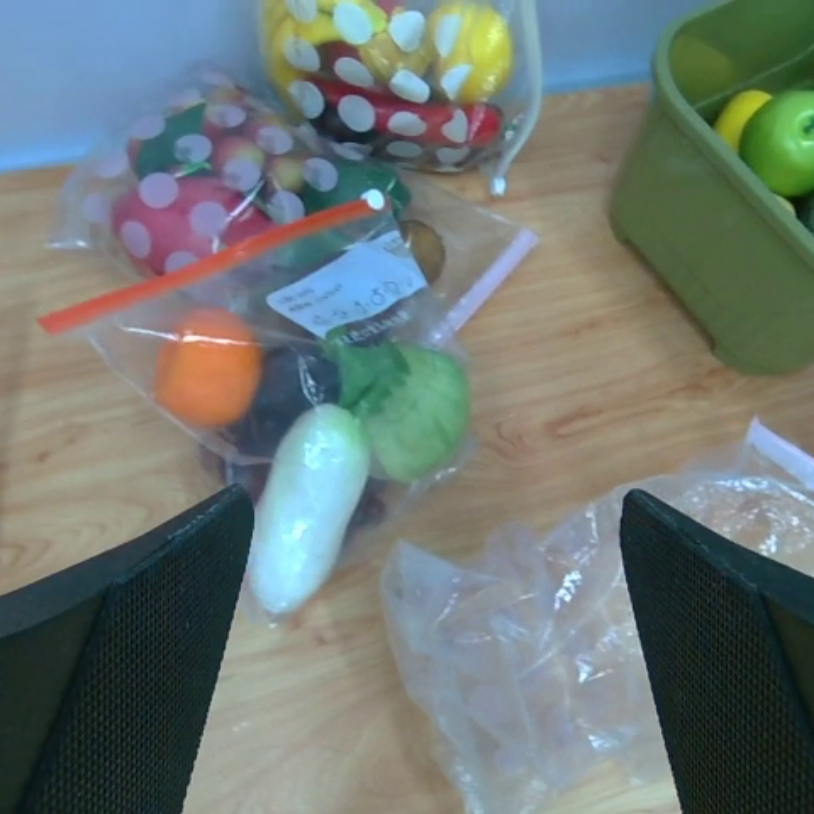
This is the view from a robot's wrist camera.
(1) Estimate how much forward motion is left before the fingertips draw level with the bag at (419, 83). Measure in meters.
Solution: 0.412
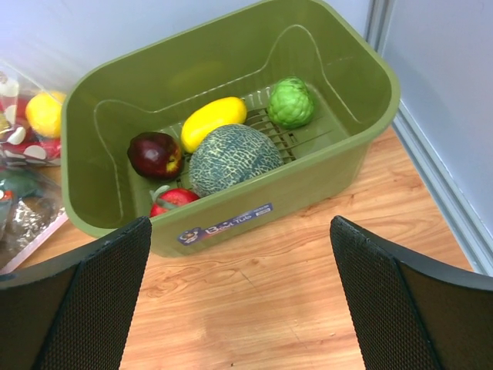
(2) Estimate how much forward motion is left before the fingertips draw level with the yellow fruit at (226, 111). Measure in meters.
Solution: 0.299
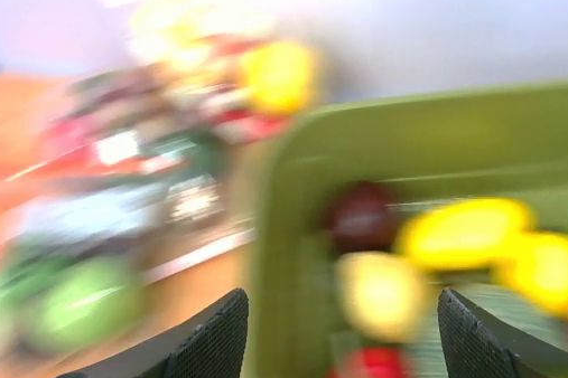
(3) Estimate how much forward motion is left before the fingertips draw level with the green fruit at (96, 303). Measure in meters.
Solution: 0.138
